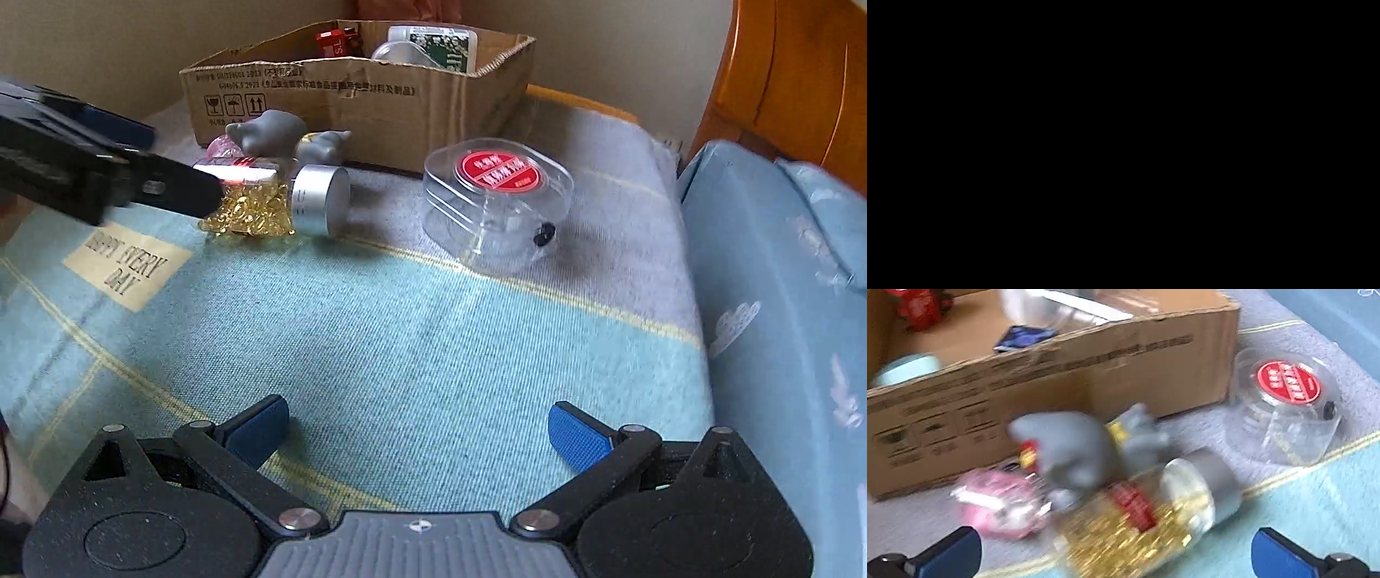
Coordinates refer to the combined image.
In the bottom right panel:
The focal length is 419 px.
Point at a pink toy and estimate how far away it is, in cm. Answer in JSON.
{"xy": [1001, 510], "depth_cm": 20.1}
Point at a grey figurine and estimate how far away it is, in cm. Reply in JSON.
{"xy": [1081, 448], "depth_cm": 19.4}
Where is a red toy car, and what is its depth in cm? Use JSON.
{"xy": [919, 305], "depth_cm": 32.3}
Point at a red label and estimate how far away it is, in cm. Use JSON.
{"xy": [1289, 382], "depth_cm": 24.8}
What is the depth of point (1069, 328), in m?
0.290
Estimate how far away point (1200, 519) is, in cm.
19.0
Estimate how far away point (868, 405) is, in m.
0.184
